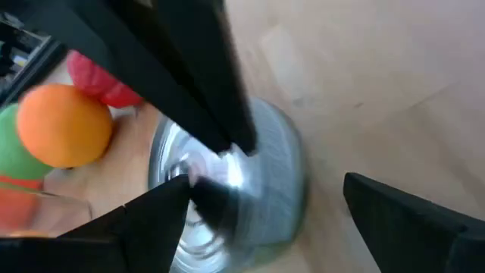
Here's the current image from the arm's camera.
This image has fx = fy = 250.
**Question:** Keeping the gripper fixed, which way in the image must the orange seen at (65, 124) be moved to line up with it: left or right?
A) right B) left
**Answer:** A

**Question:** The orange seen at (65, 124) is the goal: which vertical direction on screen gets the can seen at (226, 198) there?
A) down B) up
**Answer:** B

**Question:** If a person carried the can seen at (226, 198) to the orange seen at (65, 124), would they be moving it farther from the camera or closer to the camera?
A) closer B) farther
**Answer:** B

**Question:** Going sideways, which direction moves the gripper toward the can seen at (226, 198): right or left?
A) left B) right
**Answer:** A

